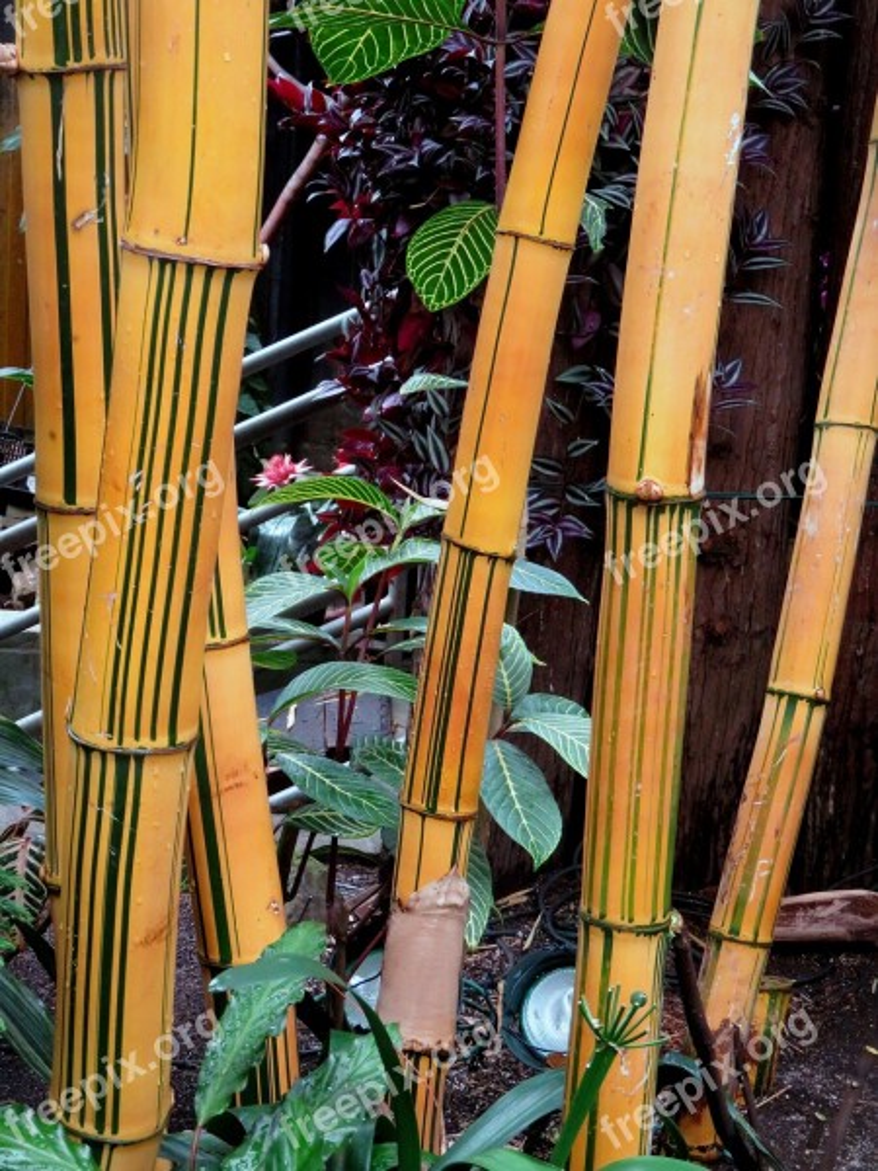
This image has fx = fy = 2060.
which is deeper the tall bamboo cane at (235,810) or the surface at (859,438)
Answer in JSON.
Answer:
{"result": "surface at (859,438)"}
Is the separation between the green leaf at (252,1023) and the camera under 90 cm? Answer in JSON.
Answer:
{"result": false}
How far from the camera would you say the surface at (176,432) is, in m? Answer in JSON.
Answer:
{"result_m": 1.936}
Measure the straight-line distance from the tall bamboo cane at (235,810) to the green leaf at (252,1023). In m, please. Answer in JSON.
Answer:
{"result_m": 0.234}
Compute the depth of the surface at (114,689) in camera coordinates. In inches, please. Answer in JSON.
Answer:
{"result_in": 77.7}
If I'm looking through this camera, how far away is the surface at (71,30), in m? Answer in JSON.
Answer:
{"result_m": 2.080}
